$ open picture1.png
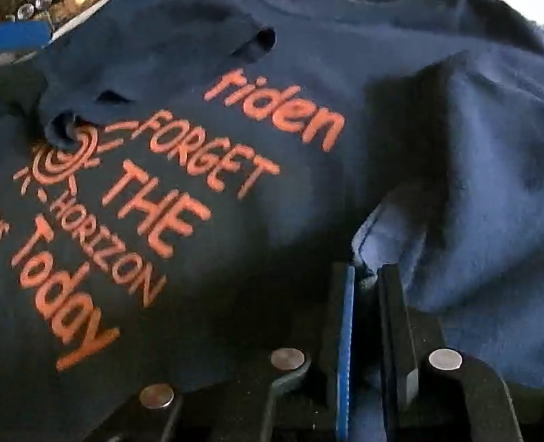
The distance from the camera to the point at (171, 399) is 0.074 m.
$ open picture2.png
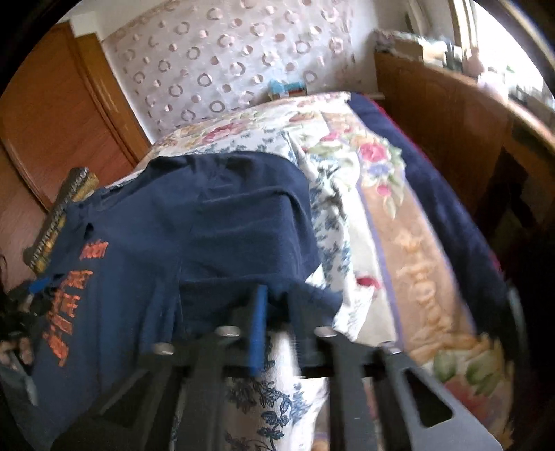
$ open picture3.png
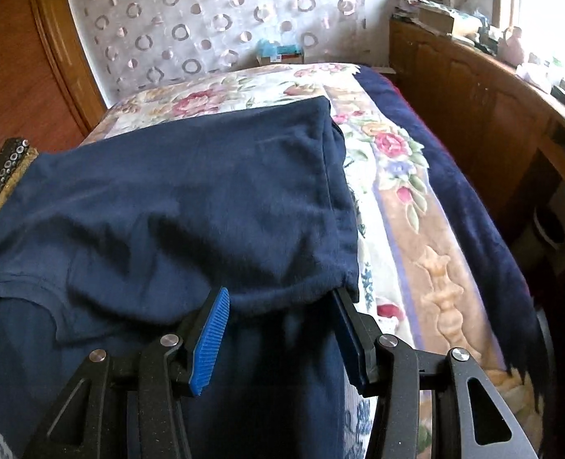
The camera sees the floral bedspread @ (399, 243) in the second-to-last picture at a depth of 0.394 m.
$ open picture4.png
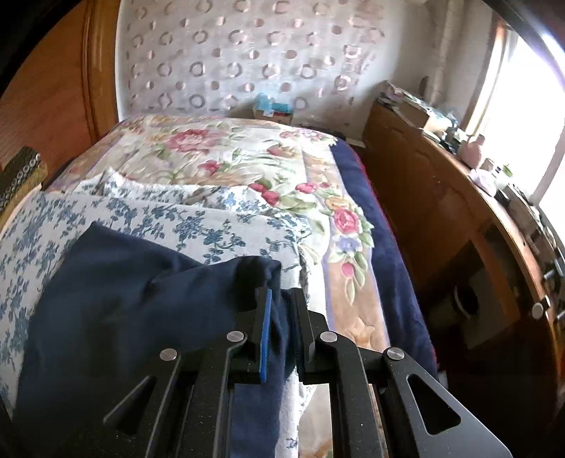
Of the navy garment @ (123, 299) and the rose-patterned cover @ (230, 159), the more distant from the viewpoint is the rose-patterned cover.
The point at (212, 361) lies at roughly 0.062 m from the camera.
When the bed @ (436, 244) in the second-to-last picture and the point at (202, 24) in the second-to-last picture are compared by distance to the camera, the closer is the bed @ (436, 244) in the second-to-last picture.
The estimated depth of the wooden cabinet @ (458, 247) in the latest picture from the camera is 0.789 m.
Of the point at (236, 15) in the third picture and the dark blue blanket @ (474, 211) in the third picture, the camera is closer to the dark blue blanket @ (474, 211) in the third picture.
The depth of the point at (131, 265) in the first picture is 0.186 m.
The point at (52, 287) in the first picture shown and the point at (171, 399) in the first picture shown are 0.143 m apart.
